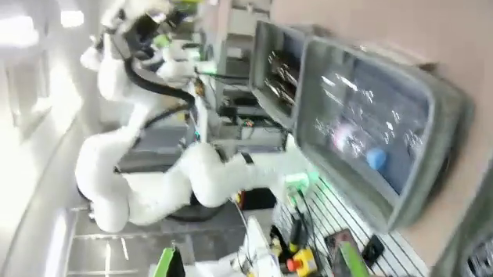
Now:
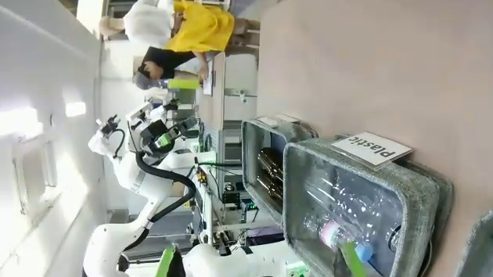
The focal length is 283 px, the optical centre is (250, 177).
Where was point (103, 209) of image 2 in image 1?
[96, 121]
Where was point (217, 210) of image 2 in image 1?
[212, 125]
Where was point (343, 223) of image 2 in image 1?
[358, 127]
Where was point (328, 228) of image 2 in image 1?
[341, 132]
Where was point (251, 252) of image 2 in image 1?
[251, 161]
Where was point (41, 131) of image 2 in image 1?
[37, 41]
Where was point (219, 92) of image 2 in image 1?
[226, 2]
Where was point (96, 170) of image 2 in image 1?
[90, 82]
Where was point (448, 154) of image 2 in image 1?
[474, 70]
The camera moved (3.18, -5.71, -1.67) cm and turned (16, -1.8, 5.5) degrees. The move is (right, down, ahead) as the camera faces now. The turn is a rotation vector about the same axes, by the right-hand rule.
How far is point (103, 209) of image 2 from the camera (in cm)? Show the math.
In image 1: (96, 121)
Lens distortion: too large to triangulate
Depth ≈ 481.5 cm
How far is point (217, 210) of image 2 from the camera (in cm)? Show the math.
In image 1: (212, 125)
Lens distortion: small
Corrected for the turn = (212, 125) rotated by (-16, 1.8, -5.5) degrees = (220, 208)
Parallax in x = 220 − 217 = 3 px, too small to triangulate
Depth ≈ 262.4 cm
